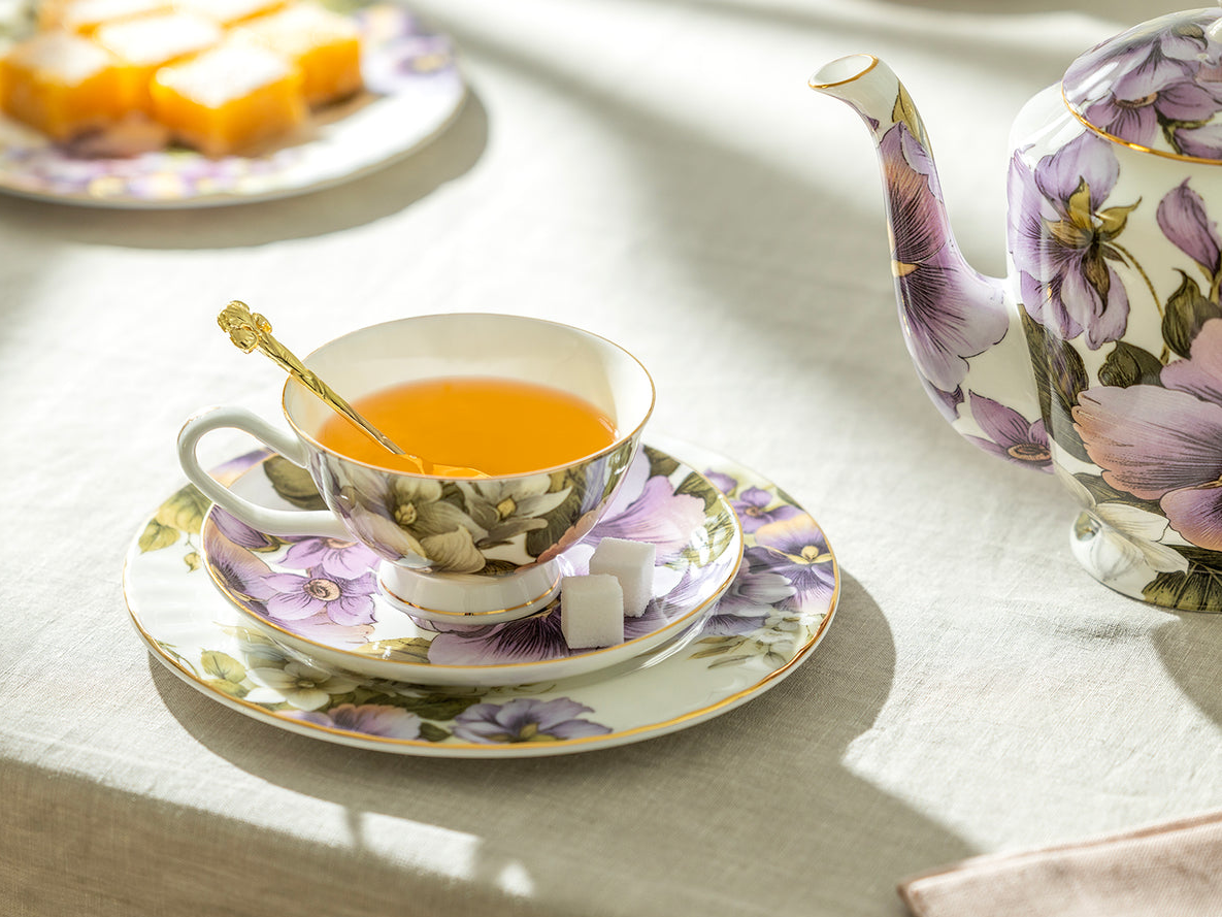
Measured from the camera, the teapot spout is 573 mm away.
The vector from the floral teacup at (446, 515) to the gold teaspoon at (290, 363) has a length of 60 mm.
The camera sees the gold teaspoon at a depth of 554 mm.
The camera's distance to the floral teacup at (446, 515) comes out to 532 mm.
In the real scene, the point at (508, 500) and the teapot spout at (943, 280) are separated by 135 mm, point to point.
